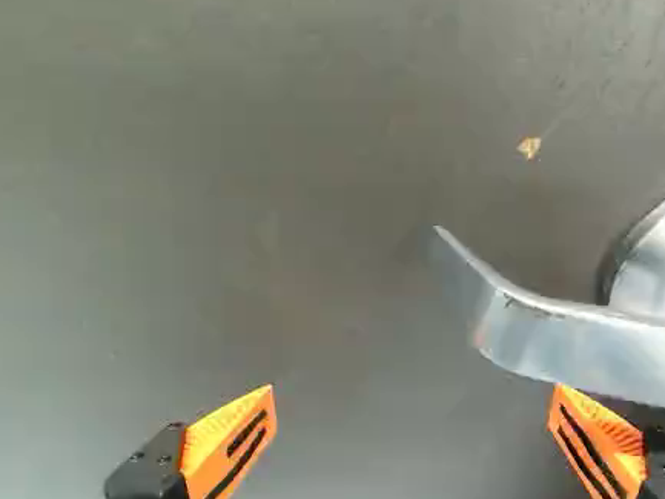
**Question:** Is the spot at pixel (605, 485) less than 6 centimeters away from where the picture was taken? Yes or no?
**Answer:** no

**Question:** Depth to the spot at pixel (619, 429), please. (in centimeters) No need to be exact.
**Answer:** 11 centimeters

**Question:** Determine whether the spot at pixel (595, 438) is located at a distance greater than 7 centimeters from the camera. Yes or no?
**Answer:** yes

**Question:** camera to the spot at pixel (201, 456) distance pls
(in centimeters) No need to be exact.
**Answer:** 12 centimeters

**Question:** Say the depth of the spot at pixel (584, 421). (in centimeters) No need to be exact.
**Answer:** 12 centimeters

